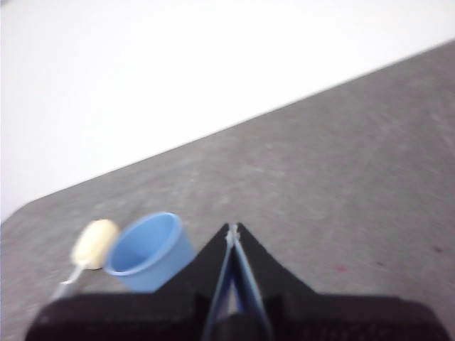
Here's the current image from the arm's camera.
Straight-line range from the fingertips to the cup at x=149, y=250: 251 millimeters.
